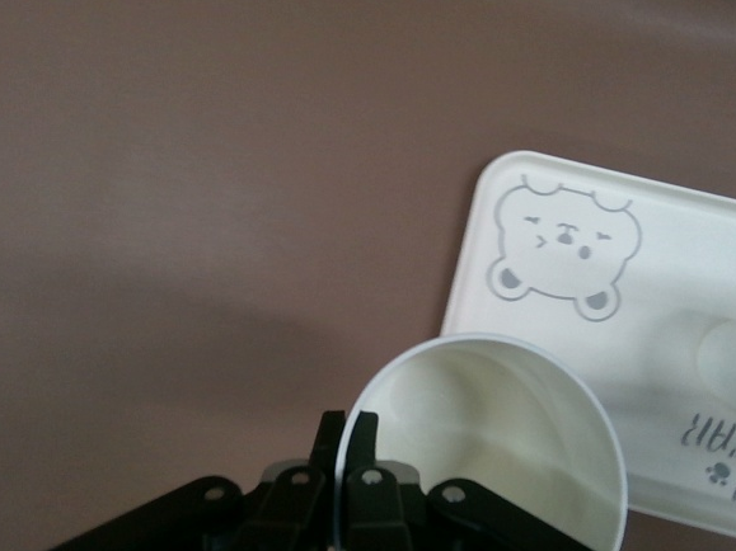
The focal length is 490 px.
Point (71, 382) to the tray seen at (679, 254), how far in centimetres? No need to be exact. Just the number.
45
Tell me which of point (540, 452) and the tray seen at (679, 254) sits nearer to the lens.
point (540, 452)
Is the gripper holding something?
Yes, it is gripping the rim of a white cup.
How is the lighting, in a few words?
Dim, with soft shadows
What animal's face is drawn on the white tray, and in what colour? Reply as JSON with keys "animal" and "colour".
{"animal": "bear", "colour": "grey"}
